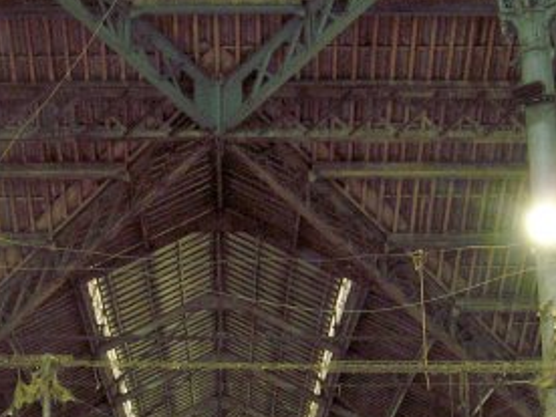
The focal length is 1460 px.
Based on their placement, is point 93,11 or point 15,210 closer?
point 93,11

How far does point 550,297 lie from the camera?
524 inches

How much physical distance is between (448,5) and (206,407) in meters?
18.2

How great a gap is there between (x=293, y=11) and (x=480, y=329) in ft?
21.8

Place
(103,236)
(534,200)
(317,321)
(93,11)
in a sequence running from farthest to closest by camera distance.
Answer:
(317,321) → (103,236) → (93,11) → (534,200)

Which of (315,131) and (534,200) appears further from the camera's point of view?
(315,131)

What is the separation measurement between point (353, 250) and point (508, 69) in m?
3.76

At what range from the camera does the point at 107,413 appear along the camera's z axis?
104ft

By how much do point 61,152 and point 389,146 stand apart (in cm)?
481

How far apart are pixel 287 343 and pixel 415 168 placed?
9.17 m

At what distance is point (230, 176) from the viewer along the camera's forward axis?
23141 millimetres

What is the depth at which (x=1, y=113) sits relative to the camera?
20212 millimetres

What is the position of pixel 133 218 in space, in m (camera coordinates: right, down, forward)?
(-2.25, 0.16, 22.76)

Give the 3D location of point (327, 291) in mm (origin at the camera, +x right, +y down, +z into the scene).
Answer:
(888, 1487, 26286)

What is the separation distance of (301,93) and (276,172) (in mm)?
1551

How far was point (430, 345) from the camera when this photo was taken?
2328cm

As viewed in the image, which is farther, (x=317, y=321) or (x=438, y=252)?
(x=317, y=321)

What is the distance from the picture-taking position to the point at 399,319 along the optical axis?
24.7m

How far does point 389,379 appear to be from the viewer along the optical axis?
27737mm

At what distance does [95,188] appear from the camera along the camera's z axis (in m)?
21.8

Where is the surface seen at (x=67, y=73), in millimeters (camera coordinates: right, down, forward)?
(-2736, -1753, 19006)

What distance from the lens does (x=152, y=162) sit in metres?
21.7

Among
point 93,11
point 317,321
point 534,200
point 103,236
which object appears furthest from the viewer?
point 317,321
